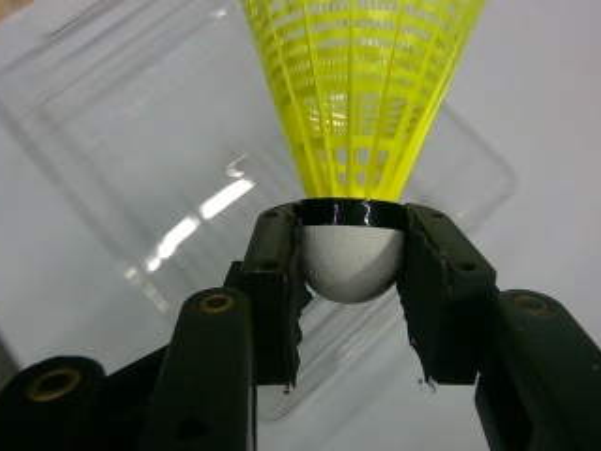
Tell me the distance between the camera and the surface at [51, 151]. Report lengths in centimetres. 27
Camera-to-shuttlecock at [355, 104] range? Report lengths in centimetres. 9
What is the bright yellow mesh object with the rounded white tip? A badminton shuttlecock
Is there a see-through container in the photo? Yes, there is a clear plastic container on the pale surface.
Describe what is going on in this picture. A black two-fingered gripper is holding a yellow shuttlecock by its white rounded base. Behind it, a clear plastic container rests on a pale, plain surface.
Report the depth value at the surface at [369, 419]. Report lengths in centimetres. 23
